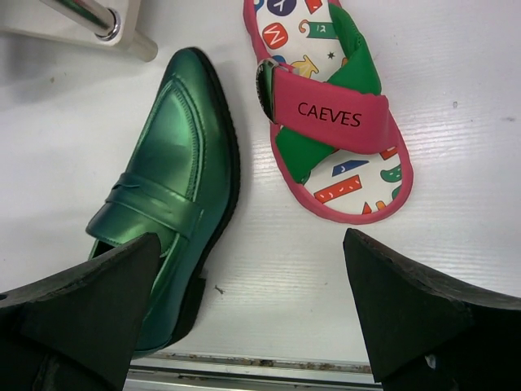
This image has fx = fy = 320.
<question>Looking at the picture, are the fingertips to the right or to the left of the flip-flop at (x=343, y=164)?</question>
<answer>left</answer>
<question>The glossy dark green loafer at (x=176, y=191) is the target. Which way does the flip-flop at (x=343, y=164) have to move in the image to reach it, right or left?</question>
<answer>left</answer>
